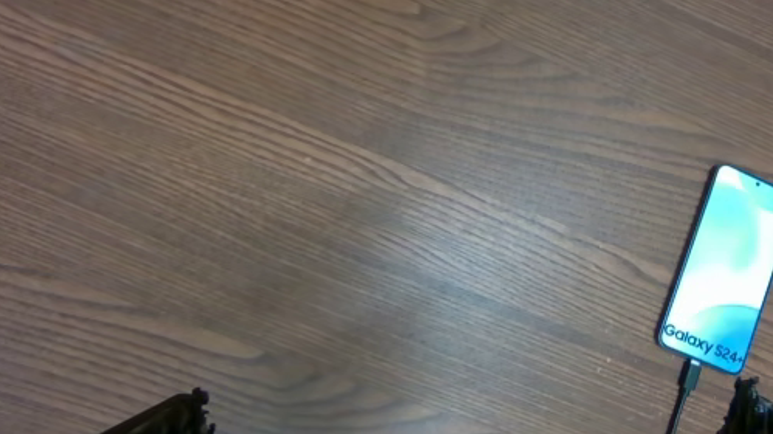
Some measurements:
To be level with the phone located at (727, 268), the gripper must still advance 28.0 centimeters.
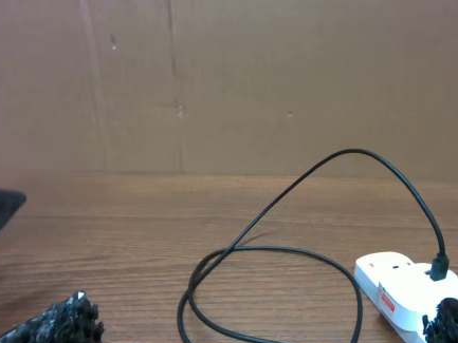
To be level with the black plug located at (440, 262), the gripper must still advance 16.4 centimeters.
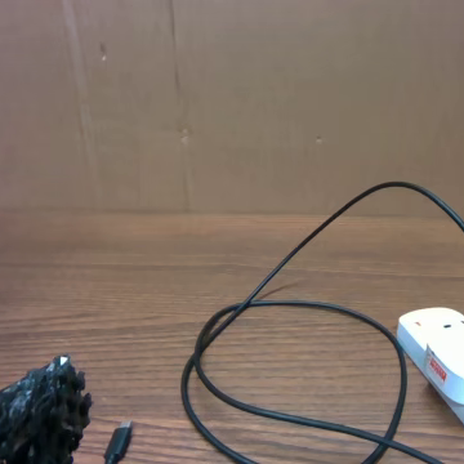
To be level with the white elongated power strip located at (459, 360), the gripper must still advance 15.1 centimeters.
